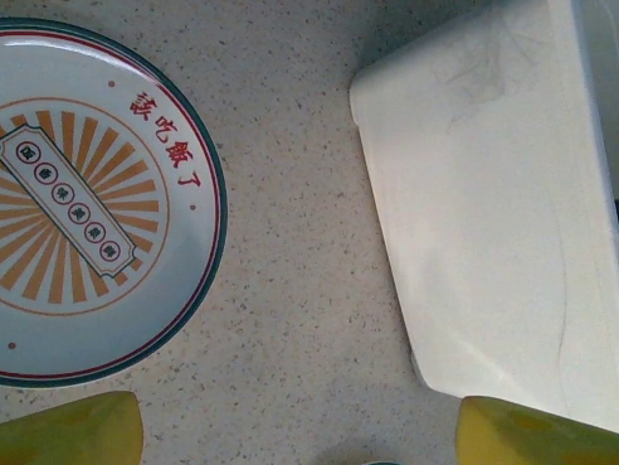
Input: I need to know whether the sunburst plate @ x=45, y=204 is less than 10 cm from the hand's fingertips.
A. No
B. Yes
Output: A. No
